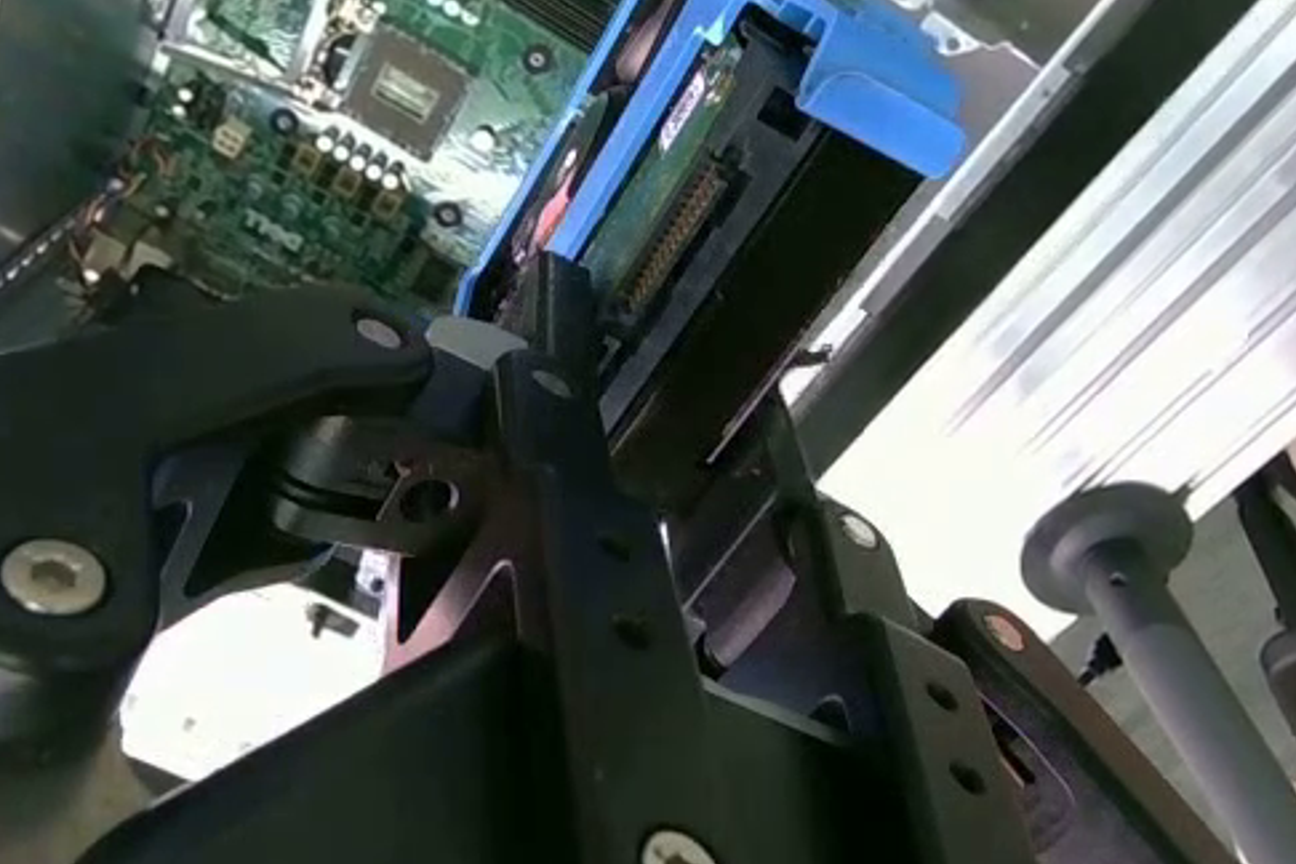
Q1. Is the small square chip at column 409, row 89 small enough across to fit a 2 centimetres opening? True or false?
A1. False

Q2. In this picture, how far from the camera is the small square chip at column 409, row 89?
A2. Approx. 41.2 centimetres

